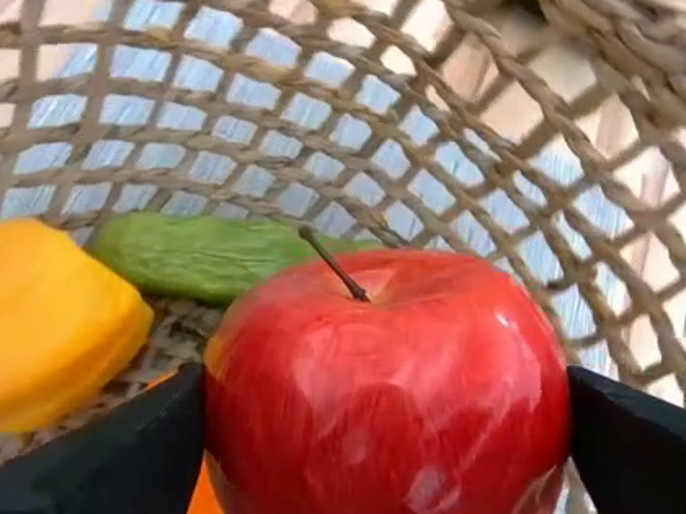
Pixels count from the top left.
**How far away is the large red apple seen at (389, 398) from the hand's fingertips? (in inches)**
1

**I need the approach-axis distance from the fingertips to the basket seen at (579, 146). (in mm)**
104

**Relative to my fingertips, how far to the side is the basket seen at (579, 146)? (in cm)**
8 to the right

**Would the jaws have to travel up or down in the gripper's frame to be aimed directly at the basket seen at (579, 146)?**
up

